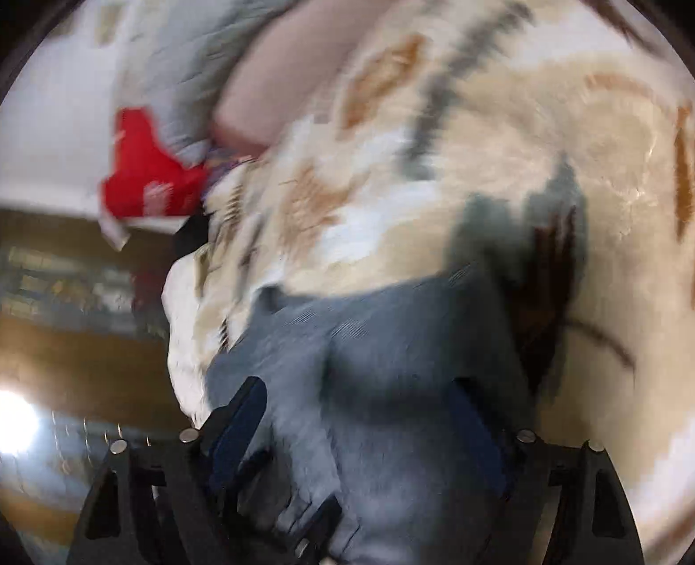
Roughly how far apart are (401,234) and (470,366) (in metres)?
0.094

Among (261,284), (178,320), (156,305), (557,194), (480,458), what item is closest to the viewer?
(480,458)

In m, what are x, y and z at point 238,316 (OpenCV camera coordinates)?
(-0.173, 0.051, 0.406)

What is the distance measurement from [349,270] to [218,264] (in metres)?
0.434

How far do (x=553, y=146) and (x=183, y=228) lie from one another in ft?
3.073

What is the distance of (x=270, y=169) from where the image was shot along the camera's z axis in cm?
46.3

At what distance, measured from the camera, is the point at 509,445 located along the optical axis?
0.202 feet

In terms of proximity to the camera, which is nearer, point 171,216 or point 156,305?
point 171,216

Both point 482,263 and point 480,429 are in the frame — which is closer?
point 480,429

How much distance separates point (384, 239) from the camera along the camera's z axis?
0.183 metres

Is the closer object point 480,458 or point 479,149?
point 480,458

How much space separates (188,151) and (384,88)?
0.578 m

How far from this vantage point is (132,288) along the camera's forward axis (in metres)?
1.031

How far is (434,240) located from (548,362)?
9.1 centimetres

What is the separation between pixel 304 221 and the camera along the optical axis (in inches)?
11.61

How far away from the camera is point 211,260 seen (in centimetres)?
67.3

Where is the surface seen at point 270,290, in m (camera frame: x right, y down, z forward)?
(-0.084, 0.008, 0.289)

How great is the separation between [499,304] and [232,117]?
0.640 m

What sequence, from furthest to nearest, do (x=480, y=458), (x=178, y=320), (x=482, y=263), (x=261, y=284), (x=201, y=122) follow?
(x=178, y=320), (x=201, y=122), (x=261, y=284), (x=482, y=263), (x=480, y=458)

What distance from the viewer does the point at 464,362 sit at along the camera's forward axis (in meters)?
0.111

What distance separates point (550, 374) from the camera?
0.085 metres

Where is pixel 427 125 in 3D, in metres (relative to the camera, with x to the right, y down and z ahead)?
(0.059, -0.120, 0.175)

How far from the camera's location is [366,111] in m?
0.246
